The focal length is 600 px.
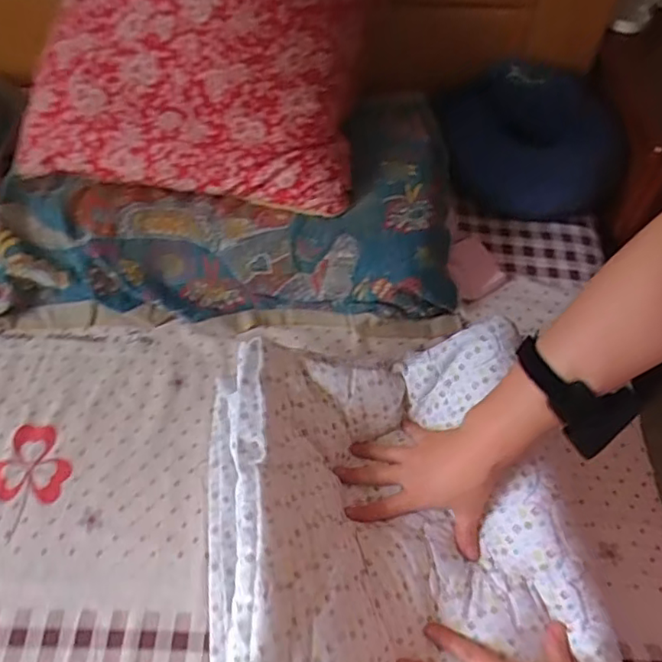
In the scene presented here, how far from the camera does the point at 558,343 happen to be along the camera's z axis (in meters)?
0.50

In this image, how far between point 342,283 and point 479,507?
341mm

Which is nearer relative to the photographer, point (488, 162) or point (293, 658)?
point (293, 658)

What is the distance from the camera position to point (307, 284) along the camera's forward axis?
2.650 feet

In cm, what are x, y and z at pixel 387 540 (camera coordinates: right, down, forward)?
(5.7, 21.0, 60.1)

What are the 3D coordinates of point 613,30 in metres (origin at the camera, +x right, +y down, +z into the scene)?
(0.447, -0.475, 0.953)

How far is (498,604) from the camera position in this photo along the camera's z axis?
1.863 ft

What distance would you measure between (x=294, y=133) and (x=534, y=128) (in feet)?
1.35

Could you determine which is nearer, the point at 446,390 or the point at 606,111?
the point at 446,390

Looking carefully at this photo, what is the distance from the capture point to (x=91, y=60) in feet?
2.65

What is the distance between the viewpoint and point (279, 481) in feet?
1.92

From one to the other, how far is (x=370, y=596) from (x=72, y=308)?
1.760 feet

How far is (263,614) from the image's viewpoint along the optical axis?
1.615 ft

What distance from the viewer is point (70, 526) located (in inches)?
25.55

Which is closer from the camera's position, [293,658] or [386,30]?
[293,658]

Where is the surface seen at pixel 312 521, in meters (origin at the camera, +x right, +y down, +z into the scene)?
(-0.018, 0.180, 0.568)

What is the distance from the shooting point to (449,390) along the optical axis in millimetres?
664

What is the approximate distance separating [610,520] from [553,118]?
625 millimetres

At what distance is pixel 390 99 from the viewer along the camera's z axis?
0.91m

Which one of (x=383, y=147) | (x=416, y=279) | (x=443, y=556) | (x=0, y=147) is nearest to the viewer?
(x=443, y=556)

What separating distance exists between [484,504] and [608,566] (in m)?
0.17

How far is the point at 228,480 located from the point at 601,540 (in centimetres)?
41.3

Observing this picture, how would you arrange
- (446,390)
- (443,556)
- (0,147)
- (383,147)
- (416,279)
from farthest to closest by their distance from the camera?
(0,147)
(383,147)
(416,279)
(446,390)
(443,556)
